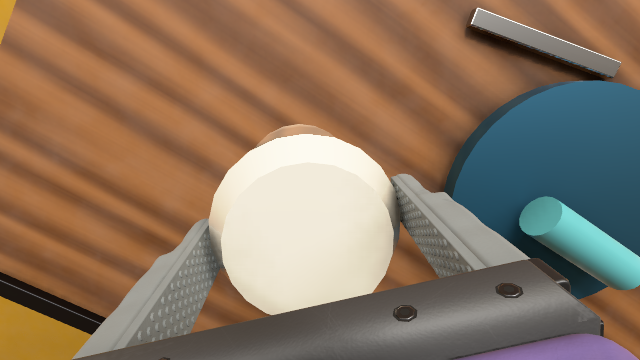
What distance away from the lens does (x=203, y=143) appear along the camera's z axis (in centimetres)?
35.7

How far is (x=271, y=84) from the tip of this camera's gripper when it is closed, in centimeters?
20.4

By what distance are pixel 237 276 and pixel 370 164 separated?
3.23 inches

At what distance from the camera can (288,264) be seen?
153 mm

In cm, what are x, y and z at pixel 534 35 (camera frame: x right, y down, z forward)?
(21.6, -14.5, 33.0)

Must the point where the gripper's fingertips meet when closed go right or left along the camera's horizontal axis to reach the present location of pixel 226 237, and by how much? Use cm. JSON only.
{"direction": "left", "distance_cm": 3.4}

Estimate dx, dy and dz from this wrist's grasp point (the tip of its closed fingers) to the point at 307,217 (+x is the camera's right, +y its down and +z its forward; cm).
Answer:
(0.2, -0.4, -3.6)

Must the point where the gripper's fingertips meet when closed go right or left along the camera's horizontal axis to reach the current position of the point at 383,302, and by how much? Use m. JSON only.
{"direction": "right", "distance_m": 0.021}

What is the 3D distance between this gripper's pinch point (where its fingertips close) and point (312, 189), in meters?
0.04

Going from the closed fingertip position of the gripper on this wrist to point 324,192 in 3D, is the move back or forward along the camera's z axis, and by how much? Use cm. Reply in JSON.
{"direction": "back", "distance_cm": 3.9}

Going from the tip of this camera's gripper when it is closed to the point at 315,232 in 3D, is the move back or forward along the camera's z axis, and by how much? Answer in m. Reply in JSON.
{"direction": "back", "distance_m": 0.034}

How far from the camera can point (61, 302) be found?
0.40m

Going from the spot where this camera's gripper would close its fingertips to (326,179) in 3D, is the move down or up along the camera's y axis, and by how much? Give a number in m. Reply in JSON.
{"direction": "up", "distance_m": 0.021}

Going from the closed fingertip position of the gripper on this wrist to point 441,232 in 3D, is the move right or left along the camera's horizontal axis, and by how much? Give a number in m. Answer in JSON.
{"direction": "right", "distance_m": 0.049}

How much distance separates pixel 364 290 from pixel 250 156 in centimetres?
8.5

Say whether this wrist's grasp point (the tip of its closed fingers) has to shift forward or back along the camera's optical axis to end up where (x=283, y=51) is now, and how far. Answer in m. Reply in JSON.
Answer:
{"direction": "forward", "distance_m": 0.150}

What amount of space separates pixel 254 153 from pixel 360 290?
3.29 inches

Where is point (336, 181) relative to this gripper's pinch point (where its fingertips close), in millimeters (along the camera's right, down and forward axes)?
(15, -20, -40)

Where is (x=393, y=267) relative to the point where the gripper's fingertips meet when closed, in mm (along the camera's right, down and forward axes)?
(100, 89, 227)

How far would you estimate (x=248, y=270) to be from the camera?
152 mm
